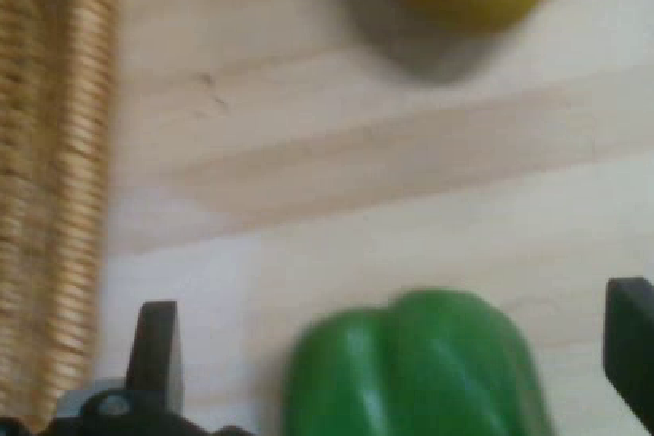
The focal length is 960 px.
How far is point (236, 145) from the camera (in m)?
0.297
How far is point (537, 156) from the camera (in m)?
0.280
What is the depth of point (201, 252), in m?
0.295
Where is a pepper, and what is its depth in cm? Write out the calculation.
Position in the image: (419, 393)
Opposite edges: (283, 394), (536, 374)
Apparent size = √((536 − 283)² + (394 − 374)²) = 254 px
Actual size ≈ 6.7 cm
Depth = focal length × actual size / apparent size = 960 × 6.7 / 254 = 25.3 cm
